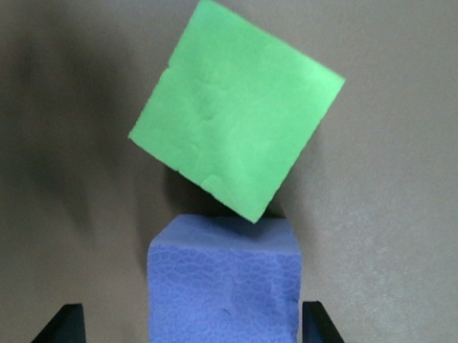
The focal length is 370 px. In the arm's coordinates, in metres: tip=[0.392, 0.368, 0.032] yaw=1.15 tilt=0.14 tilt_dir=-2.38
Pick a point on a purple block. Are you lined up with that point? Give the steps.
Purple block: pixel (226, 302)
Going straight down, the gripper lands at: (194, 307)
Offset right in the picture ≈ 0.017 m
Offset up in the picture ≈ 0.013 m
Picture right, in the arm's axes = (cos(yaw), sin(yaw)) = (cos(1.15), sin(1.15)) = (0.408, 0.913)
Picture up, in the arm's axes = (-sin(yaw), cos(yaw)) = (-0.913, 0.408)
Move = offset right * picture right + offset up * picture up = 0.017 * (0.408, 0.913) + 0.013 * (-0.913, 0.408) = (-0.005, 0.021) m
Target = tip + move = (0.392, 0.368) + (-0.005, 0.021) = (0.387, 0.389) m
Distance to move = sqrt((-0.005)^2 + 0.021^2) = 0.022 m
Lined up (within 0.02 m)? 0.022 >= 0.02, so no
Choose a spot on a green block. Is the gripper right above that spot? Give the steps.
Green block: pixel (236, 148)
Going straight down, the gripper lands at: (194, 307)
Offset right in the picture ≈ 0.021 m
Offset up in the picture ≈ 0.070 m
Picture right, in the arm's axes = (cos(yaw), sin(yaw)) = (cos(1.15), sin(1.15)) = (0.408, 0.913)
Picture up, in the arm's axes = (-sin(yaw), cos(yaw)) = (-0.913, 0.408)
Move = offset right * picture right + offset up * picture up = 0.021 * (0.408, 0.913) + 0.070 * (-0.913, 0.408) = (-0.055, 0.048) m
Target = tip + move = (0.392, 0.368) + (-0.055, 0.048) = (0.337, 0.416) m
Distance to move = sqrt((-0.055)^2 + 0.048^2) = 0.073 m
Lined up (within 0.02 m)? 0.073 >= 0.02, so no
